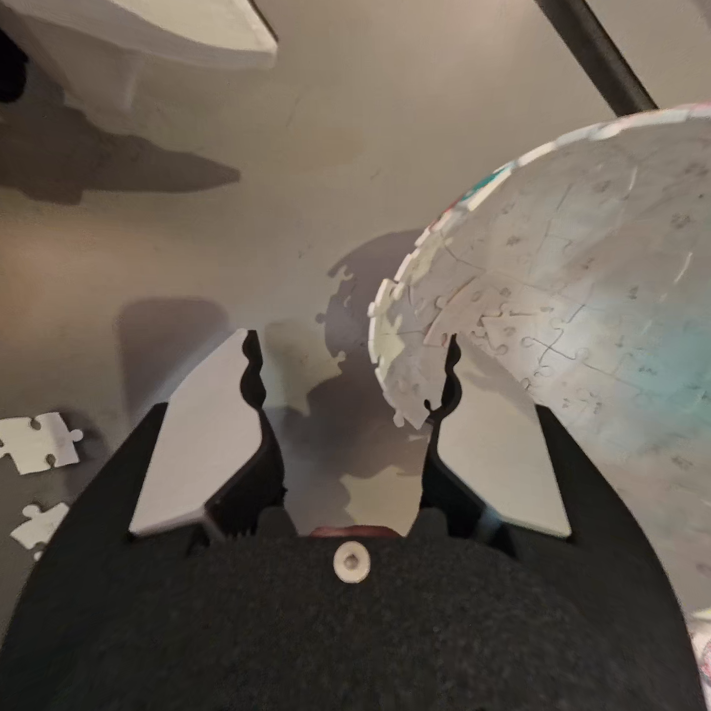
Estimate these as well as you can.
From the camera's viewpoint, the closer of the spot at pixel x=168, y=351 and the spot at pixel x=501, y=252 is the spot at pixel x=501, y=252.
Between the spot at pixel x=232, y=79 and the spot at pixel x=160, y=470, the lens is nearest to the spot at pixel x=160, y=470.
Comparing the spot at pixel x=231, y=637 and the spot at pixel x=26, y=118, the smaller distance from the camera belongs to the spot at pixel x=231, y=637.
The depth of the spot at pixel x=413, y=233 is 15.7 cm.
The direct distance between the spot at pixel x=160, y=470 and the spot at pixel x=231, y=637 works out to 3.9 cm.
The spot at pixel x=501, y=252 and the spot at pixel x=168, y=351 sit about 16.2 cm from each other.
